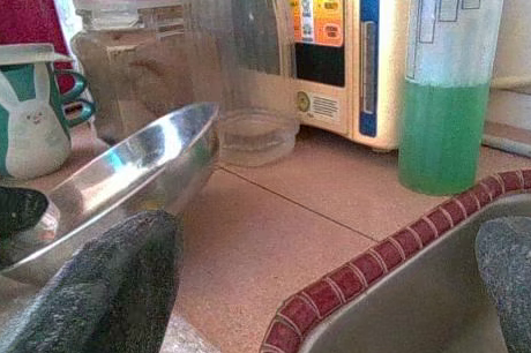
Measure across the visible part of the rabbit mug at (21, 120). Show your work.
True size ≈ 9.7 cm
Edge pixels: (16, 65), (28, 177)
Size in pixels = √((28 - 16)² + (177 - 65)²) = 113 px
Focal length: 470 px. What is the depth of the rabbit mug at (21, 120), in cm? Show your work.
Depth = focal length · true size / size in pixels = 470 · 9.7 / 113 = 40.3 cm
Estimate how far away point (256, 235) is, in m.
0.315
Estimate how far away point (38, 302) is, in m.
0.064
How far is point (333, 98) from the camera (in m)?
0.404
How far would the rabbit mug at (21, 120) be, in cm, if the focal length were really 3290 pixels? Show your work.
Depth = focal length · true size / size in pixels = 3290 · 9.7 / 113 = 282.4 cm
